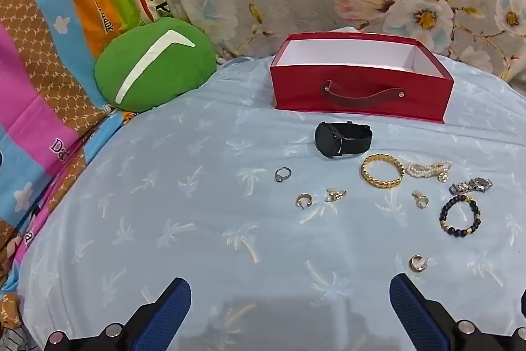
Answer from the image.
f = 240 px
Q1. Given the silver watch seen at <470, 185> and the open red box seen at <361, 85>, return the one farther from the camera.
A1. open red box

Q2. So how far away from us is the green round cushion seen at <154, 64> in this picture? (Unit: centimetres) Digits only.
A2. 49.6

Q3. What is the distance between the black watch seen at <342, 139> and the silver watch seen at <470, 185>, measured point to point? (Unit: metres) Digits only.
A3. 0.192

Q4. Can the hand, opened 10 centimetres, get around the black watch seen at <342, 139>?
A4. Yes

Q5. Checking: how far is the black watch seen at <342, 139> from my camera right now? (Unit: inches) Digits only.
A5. 11.7

